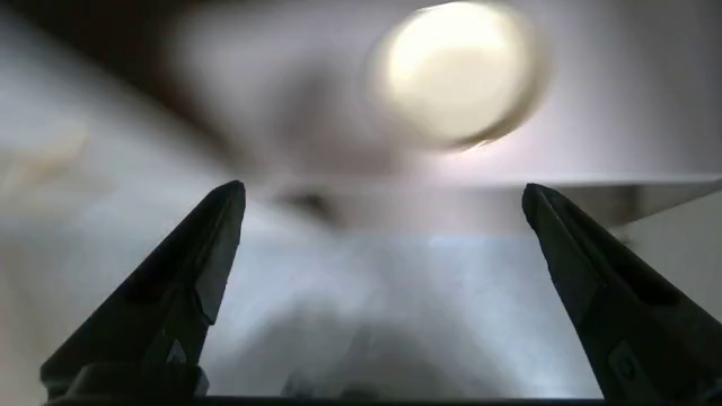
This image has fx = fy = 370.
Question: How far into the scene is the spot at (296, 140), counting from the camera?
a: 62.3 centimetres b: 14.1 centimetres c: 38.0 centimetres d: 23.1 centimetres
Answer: c

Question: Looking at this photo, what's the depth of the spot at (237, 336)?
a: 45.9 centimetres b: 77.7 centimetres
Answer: b

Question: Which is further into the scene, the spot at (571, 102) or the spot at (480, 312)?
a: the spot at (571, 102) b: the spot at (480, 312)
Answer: b

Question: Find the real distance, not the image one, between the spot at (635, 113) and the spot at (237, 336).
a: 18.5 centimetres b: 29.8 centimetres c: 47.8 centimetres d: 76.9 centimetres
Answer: d

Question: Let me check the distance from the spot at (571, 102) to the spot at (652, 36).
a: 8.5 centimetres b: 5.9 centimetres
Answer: a

